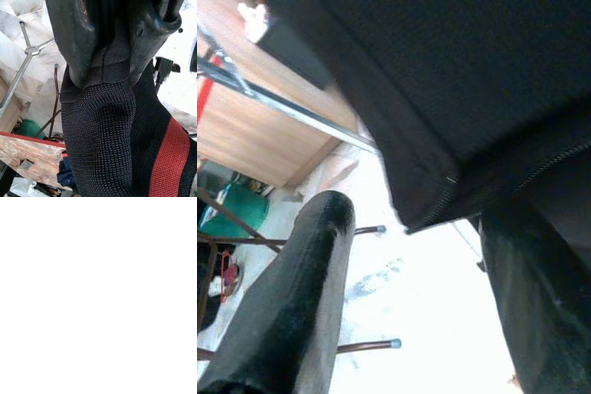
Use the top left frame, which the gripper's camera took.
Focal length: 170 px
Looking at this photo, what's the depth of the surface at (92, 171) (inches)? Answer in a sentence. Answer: From where the picture was taken, the surface at (92, 171) is about 2.7 in away.
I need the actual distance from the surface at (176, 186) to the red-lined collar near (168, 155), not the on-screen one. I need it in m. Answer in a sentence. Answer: The estimated distance from the red-lined collar near (168, 155) to the surface at (176, 186) is 0.015 m.
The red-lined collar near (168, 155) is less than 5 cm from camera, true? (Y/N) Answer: N
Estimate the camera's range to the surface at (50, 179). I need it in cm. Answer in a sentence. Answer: In this image, the depth of the surface at (50, 179) is roughly 129.3 cm.
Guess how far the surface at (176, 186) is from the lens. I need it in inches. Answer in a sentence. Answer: From where the picture was taken, the surface at (176, 186) is about 3.3 in away.
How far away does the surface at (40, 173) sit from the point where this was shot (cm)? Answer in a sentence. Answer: From the viewpoint of this photo, the surface at (40, 173) is 121.3 cm away.
